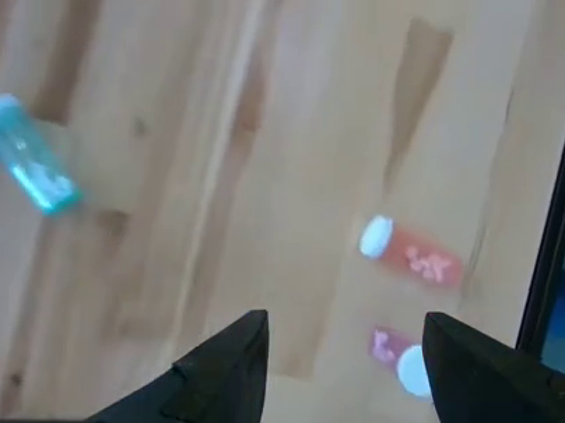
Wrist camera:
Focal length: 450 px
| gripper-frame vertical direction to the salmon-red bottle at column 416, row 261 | down |
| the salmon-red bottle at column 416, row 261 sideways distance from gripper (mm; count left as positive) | -60 |
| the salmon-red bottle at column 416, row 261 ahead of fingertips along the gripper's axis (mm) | 196 |
